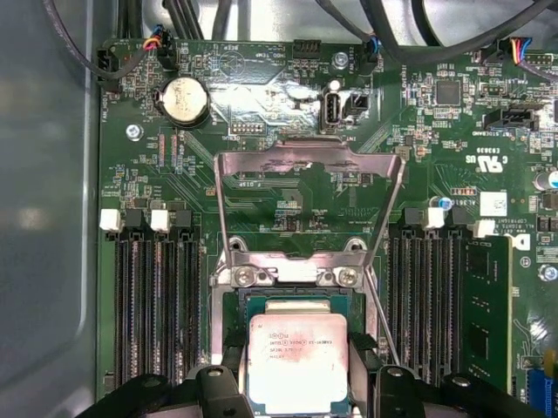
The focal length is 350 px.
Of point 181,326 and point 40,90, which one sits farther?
point 181,326

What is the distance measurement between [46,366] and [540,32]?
0.901 feet

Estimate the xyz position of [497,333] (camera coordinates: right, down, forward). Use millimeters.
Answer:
(87, 47, 136)

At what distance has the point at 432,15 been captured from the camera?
0.586ft

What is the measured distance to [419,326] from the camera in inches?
6.33

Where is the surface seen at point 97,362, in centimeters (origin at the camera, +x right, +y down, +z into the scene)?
(-8.3, 6.8, 15.7)

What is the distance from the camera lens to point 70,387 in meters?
0.141

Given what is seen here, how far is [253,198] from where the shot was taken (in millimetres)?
161

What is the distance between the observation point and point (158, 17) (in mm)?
175

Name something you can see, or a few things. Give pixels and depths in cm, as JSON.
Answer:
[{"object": "cpu", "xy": [298, 361], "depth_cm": 14.6}]

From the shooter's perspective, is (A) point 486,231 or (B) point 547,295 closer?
(A) point 486,231

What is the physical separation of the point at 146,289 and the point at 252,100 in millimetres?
100

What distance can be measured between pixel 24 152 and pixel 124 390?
83mm

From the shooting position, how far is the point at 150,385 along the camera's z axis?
0.095m

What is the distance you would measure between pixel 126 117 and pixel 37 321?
0.093 metres

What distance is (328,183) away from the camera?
16.2cm

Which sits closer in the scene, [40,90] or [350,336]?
[40,90]

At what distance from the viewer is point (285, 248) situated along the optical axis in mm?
161
